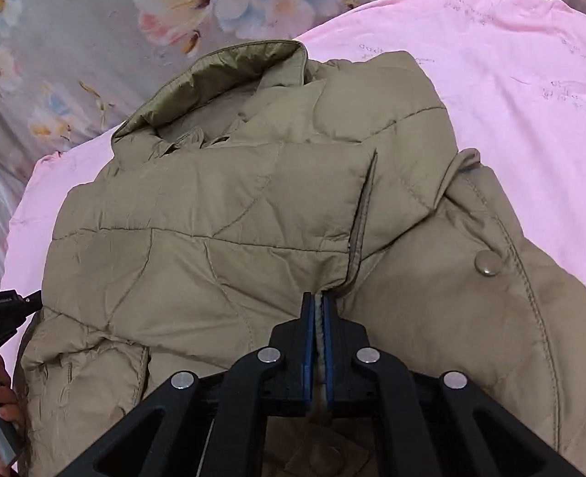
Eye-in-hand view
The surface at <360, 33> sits 32.5 cm from the camera.
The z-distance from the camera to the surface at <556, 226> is 10.7 cm.
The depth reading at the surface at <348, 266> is 12.2 cm.
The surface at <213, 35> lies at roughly 40.2 cm from the camera.
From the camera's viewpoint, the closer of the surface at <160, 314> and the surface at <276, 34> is the surface at <160, 314>.
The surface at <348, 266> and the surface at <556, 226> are 12.6 cm apart.
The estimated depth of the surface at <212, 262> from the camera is 14.1 cm.
